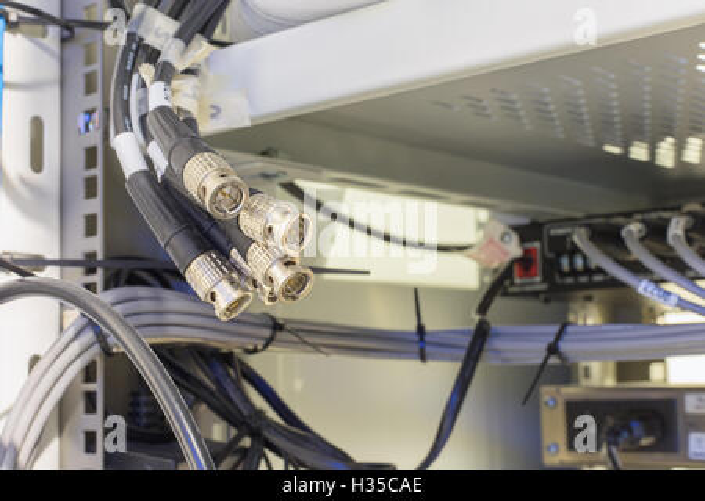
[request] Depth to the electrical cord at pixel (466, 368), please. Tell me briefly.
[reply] Looks like 1.30m.
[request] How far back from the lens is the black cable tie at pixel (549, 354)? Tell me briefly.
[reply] Approximately 1.29m.
